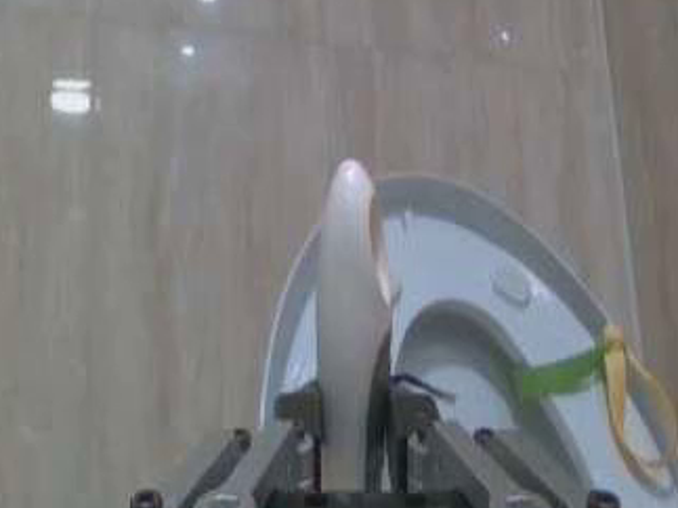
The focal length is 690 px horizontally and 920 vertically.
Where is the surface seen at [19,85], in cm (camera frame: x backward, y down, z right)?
(-79.5, -15.2, -38.3)

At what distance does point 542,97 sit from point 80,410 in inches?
29.15

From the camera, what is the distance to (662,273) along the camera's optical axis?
39.75 inches

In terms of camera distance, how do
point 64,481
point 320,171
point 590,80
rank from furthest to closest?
point 590,80 → point 320,171 → point 64,481

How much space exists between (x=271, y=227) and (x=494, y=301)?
33.3cm

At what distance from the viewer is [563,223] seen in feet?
3.399

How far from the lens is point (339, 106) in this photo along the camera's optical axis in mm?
937

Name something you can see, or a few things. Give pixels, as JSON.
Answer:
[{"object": "pale handle", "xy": [349, 320]}]

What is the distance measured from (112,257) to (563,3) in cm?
76.0

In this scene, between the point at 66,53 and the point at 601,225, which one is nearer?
the point at 66,53

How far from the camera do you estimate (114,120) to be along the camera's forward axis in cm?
82.6

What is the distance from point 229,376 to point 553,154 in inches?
22.00

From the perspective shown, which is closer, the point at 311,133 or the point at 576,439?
the point at 576,439

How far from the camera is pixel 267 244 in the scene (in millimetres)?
867

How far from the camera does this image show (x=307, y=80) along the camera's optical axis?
0.926 m

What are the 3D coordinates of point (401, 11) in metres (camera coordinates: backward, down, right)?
(-0.993, -0.269, 0.089)

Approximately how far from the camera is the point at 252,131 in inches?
34.93

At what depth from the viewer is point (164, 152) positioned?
0.842 meters
